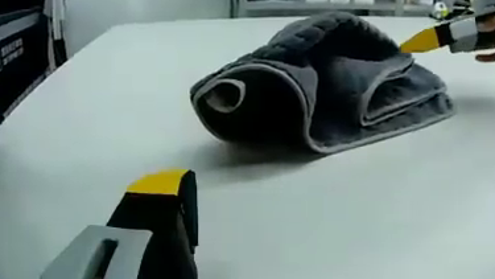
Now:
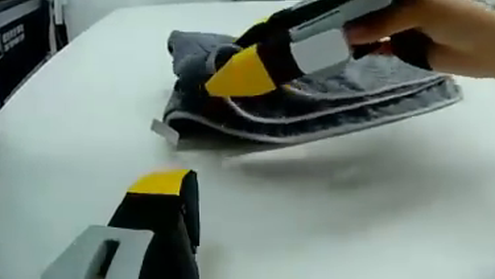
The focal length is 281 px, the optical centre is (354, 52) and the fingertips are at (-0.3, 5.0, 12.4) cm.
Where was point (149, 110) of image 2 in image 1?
[150, 126]
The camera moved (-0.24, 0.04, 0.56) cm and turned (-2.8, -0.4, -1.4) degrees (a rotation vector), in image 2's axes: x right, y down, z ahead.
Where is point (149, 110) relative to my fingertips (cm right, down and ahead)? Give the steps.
Match in image 1: (150, 126)
Lens distortion: too large to triangulate
Depth by eye ≈ 22.7 cm
Right of the camera ≈ -21.0 cm
Down from the camera ≈ 6.0 cm
Offset = (right, down, depth) - fingertips = (-21.0, 6.0, 22.7) - (-0.3, 5.0, 12.4) = (-20.7, 1.0, 10.3) cm
Would the fingertips close on that exact spot? no
